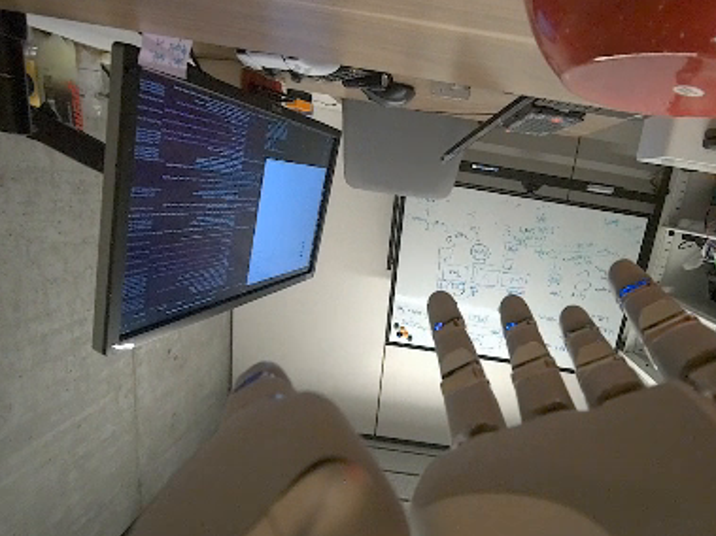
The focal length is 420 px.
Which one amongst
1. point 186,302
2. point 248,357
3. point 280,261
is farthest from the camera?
point 248,357

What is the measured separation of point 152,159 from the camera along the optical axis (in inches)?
24.96

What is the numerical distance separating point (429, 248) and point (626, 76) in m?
1.886

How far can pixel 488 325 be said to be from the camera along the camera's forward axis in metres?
2.009

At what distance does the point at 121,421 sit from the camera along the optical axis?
1781mm

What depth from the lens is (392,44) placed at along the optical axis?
0.380 m

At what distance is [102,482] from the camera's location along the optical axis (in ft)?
5.607

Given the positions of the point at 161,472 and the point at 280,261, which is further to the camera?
the point at 161,472

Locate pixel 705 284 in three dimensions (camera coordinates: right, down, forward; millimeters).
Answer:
(1711, 63, 1775)

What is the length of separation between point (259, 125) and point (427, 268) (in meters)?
1.345

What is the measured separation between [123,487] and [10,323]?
33.69 inches

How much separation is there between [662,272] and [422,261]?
1.194 meters

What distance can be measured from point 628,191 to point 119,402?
227.0cm

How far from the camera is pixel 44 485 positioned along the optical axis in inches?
57.18

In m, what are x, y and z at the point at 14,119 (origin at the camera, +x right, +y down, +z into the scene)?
(-0.424, -0.169, 0.650)

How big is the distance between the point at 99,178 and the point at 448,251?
1332 millimetres

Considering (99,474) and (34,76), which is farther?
(99,474)

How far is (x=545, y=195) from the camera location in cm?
185.3

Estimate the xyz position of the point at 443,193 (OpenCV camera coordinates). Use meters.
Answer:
(0.345, -0.269, 1.644)

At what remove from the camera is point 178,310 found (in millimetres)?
759

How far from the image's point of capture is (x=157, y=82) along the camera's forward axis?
2.000 feet

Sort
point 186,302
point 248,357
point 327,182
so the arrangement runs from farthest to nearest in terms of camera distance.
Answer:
point 248,357 → point 327,182 → point 186,302

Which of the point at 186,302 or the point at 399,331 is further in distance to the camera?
the point at 399,331
